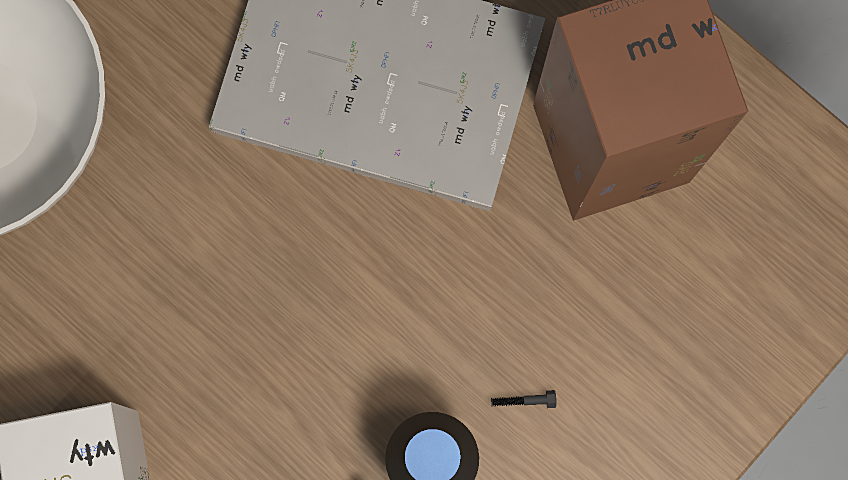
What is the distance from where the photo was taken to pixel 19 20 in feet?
3.565

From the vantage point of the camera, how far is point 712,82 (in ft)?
2.925

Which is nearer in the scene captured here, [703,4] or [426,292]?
[703,4]

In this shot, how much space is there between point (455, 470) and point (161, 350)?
22.9cm

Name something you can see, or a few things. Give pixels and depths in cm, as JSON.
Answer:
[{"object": "box", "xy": [634, 99], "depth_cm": 89.0}, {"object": "book", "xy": [383, 88], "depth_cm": 108.1}]

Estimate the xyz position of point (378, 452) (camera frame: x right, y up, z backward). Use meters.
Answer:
(-0.028, -0.129, -1.064)

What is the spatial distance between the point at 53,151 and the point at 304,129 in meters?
0.156

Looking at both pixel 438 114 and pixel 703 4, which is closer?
pixel 703 4

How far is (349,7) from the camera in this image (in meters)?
1.089

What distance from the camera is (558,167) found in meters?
1.072

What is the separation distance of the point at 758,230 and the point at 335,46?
0.286 m

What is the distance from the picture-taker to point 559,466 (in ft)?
3.488

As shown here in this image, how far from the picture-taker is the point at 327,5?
1089mm

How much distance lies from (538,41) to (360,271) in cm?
18.1

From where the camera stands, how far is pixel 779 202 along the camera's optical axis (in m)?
1.088

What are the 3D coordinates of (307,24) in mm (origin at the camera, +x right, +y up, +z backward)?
(-72, 134, -1087)

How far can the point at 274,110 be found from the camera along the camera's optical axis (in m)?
1.079
